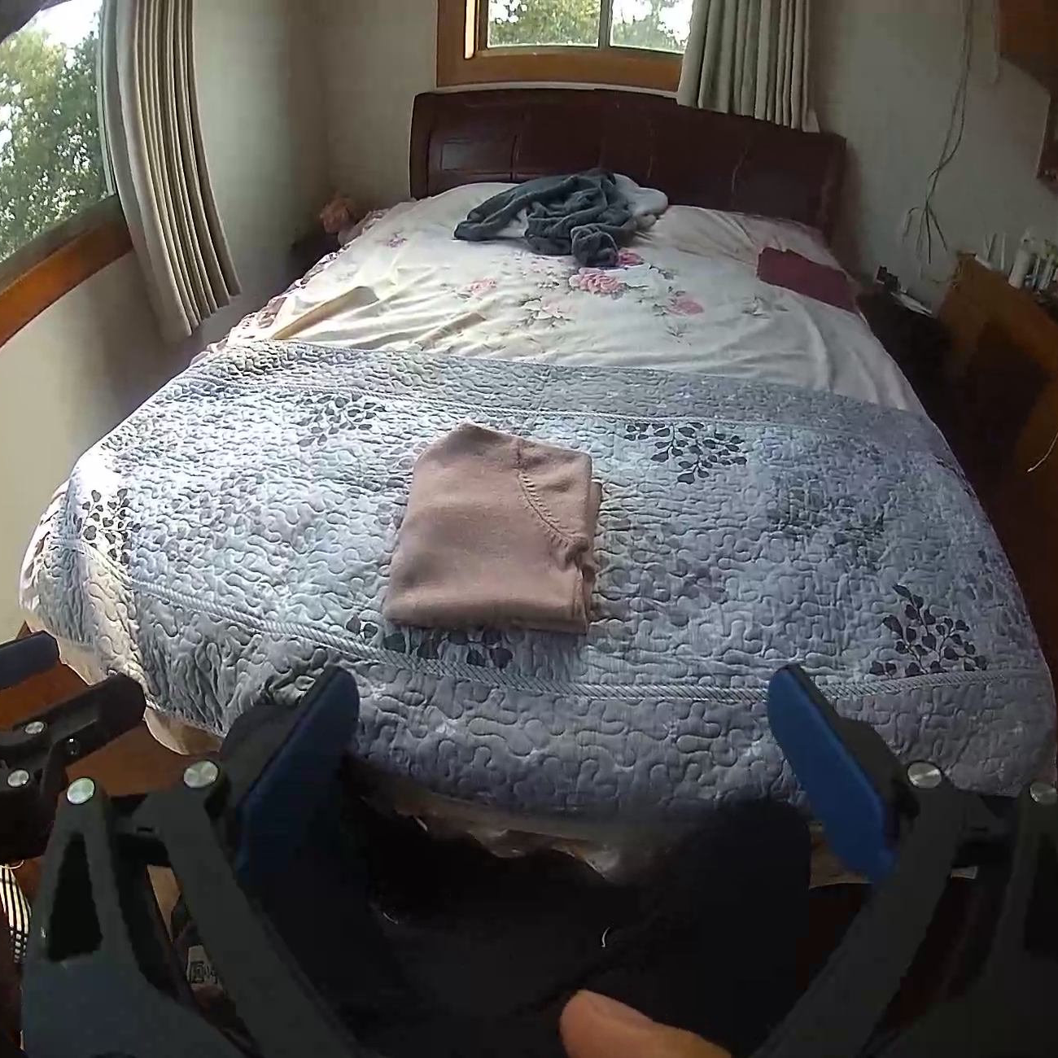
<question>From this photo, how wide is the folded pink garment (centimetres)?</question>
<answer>22.2 centimetres</answer>
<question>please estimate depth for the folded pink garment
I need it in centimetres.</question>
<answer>55.6 centimetres</answer>
